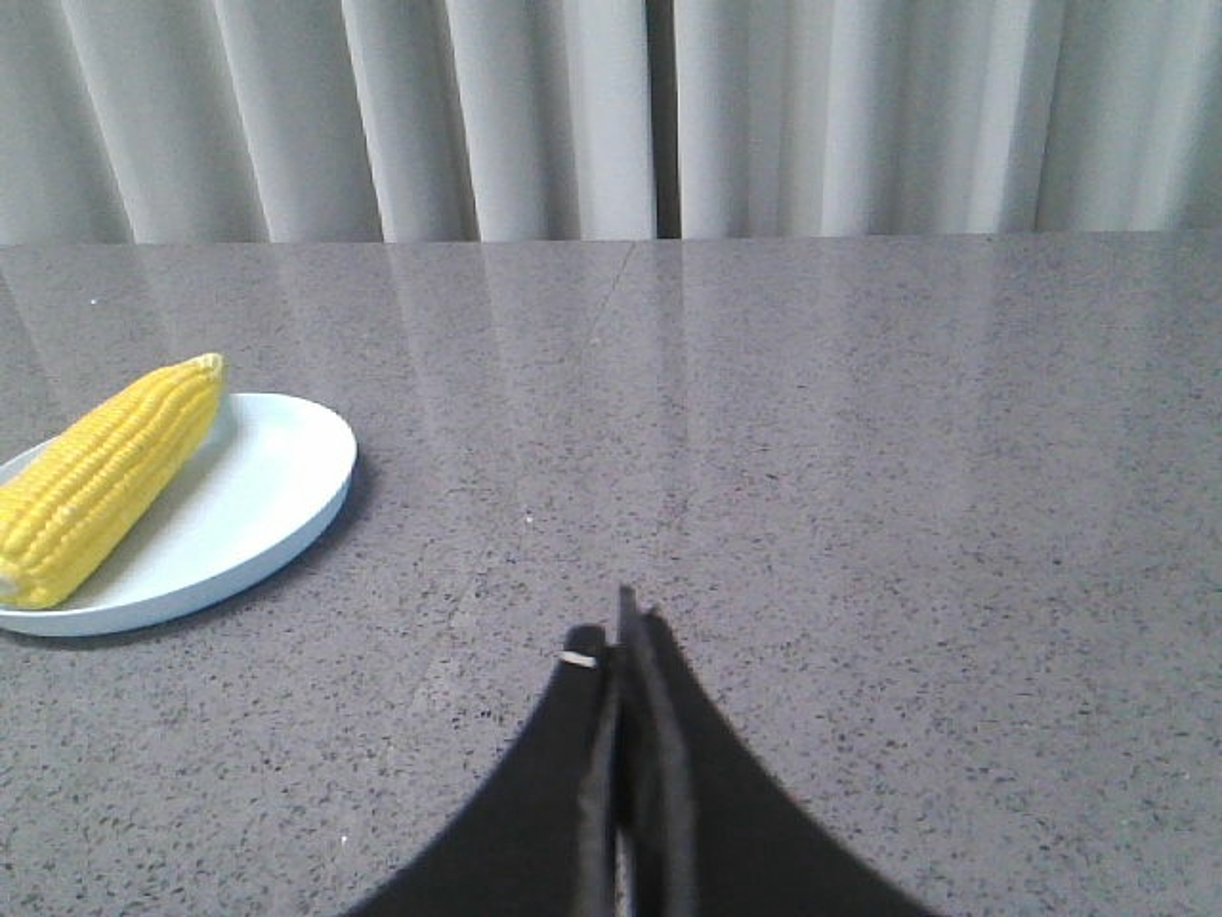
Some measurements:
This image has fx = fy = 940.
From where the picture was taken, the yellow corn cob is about 39 centimeters away.
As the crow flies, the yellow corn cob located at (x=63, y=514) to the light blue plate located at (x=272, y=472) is 10 centimeters.
